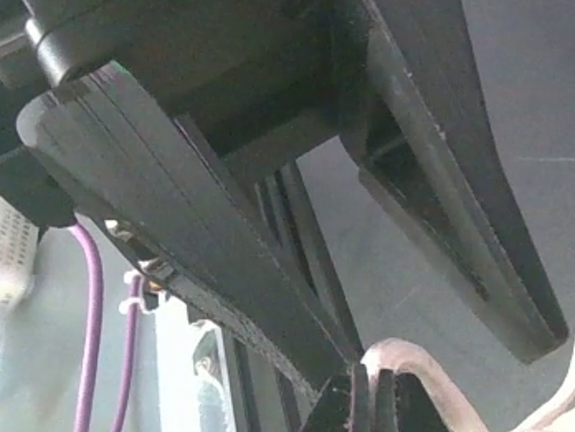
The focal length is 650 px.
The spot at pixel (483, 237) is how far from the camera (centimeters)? 10.7 centimeters
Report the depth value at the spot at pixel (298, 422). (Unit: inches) 12.6 inches
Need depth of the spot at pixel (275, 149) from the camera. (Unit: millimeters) 156 millimeters
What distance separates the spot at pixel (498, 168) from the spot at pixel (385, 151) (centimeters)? 4.4 centimeters
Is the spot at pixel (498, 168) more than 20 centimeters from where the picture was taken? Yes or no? no
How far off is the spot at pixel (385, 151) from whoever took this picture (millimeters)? 148 millimeters
